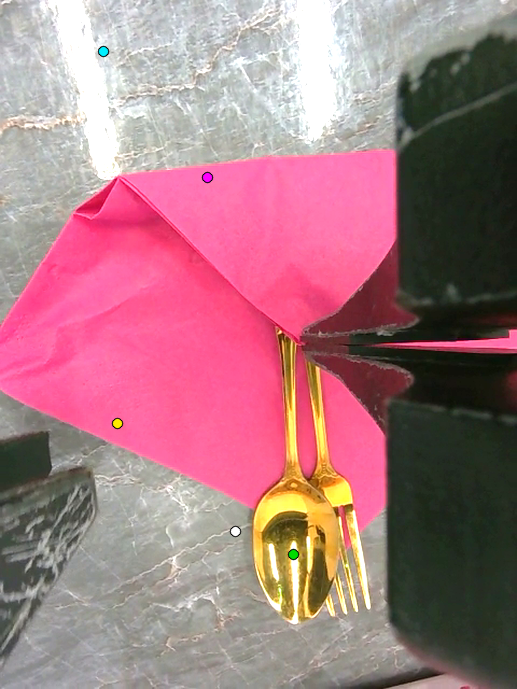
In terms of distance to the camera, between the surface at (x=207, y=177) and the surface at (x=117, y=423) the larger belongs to the surface at (x=117, y=423).
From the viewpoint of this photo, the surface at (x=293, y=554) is 7.5 in away.
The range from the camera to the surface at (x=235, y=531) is 8.5 in.
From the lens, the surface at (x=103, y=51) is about 5.7 in away.
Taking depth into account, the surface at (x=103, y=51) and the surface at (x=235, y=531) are 8.4 in apart.
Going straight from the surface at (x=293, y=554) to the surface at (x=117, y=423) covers 3.9 in.
